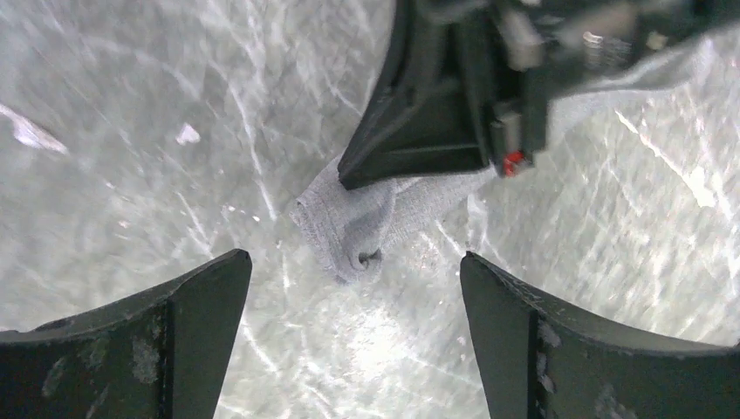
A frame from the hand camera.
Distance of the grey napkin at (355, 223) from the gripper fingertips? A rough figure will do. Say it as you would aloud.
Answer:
Eight centimetres
